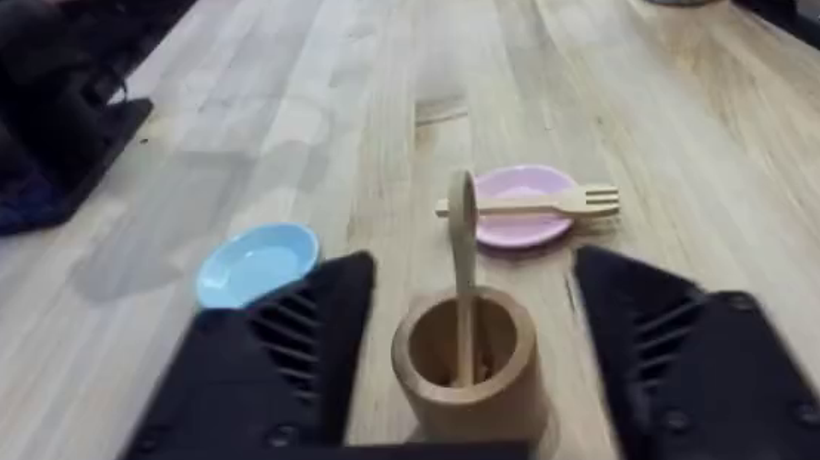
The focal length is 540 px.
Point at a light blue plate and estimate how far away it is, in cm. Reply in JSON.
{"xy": [259, 264], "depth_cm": 35.5}
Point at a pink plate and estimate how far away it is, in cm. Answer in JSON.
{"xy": [515, 231], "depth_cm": 33.0}
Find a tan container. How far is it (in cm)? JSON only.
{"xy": [471, 416], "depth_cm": 20.0}
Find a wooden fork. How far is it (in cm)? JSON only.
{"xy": [535, 207], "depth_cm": 32.9}
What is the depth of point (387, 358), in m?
0.28
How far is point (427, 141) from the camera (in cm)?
43.7
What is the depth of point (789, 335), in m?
0.25
